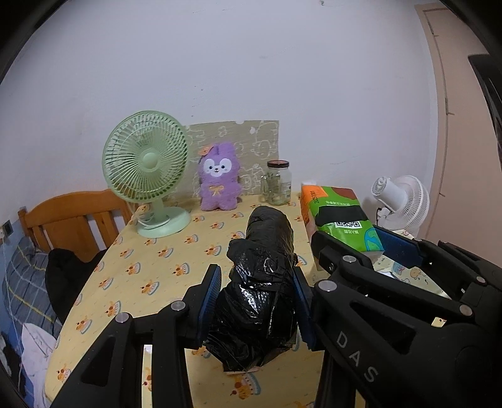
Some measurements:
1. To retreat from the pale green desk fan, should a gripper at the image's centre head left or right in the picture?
right
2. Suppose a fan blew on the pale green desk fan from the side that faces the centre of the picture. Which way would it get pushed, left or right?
left
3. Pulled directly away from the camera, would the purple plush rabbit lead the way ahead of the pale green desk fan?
yes
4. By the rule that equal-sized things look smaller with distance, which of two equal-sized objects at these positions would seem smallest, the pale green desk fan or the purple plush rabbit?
the purple plush rabbit
